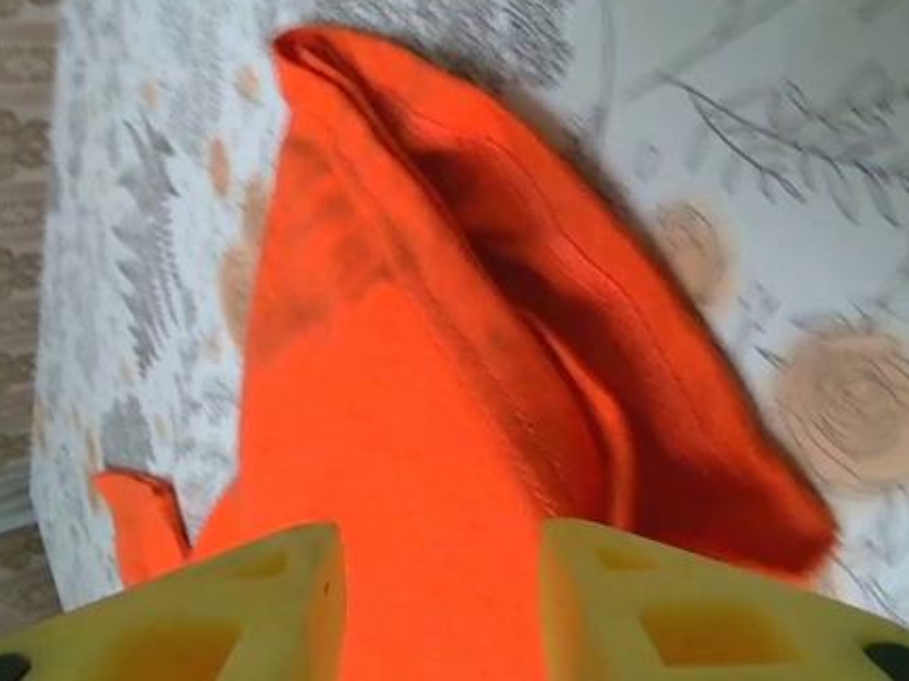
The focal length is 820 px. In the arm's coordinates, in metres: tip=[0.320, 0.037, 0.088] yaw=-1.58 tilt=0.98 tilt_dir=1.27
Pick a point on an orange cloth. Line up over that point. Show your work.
Orange cloth: pixel (478, 366)
Where the gripper would land: (820, 398)
Offset right in the image ≈ -0.061 m
Offset up in the image ≈ -0.006 m, ignoring height (the point only appears above the landing spot because of the viewpoint)
Image right, in the arm's axes = (cos(yaw), sin(yaw)) = (cos(-1.58), sin(-1.58)) = (-0.009, -1.000)
Image up, in the arm's axes = (-sin(yaw), cos(yaw)) = (1.000, -0.009)
Move = offset right * image right + offset up * image up = -0.061 * (-0.009, -1.000) + (-0.006) * (1.000, -0.009) = (-0.005, 0.061) m
Goal = tip + move = (0.320, 0.037) + (-0.005, 0.061) = (0.315, 0.098) m
Length of the move = sqrt((-0.005)^2 + 0.061^2) = 0.061 m
Lined up before moving (within 0.02 m)? 0.061 >= 0.02, so no
